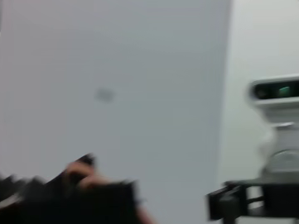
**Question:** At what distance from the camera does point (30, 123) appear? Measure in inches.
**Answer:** 35.0 inches

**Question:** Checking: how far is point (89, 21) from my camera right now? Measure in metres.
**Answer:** 0.890 metres

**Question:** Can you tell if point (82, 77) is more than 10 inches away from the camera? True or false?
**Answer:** true

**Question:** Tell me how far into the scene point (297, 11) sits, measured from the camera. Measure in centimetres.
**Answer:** 174.8 centimetres

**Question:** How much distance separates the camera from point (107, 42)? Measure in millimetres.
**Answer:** 889 millimetres

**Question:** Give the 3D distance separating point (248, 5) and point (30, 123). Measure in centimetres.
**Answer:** 110.2 centimetres

